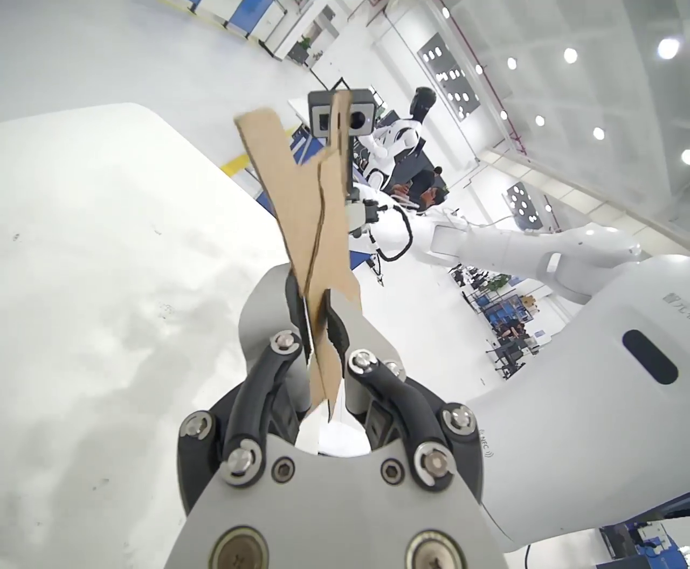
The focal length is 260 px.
### Please determine how far apart the spot at pixel x=571, y=41 and the spot at pixel x=230, y=273 are. In m, please. Return JSON.
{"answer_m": 6.06}

### Let me know the depth of the spot at pixel x=491, y=106. In m, please. Return JSON.
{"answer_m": 5.75}

### Give me the depth of the spot at pixel x=516, y=317. In m, please. Return JSON.
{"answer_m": 5.76}

### Identify the one closer to the camera: the spot at pixel x=571, y=41 or the spot at pixel x=230, y=273. Return JSON.
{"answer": "spot at pixel x=230, y=273"}

### From the camera, how far is the spot at pixel x=500, y=376, in m? Return JSON.
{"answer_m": 5.05}

### distance from camera to the spot at pixel x=504, y=353, in m? Return JSON.
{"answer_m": 5.35}

### Where along the depth axis is the spot at pixel x=205, y=258, counting from the camera, in m? Return JSON.
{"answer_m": 0.42}

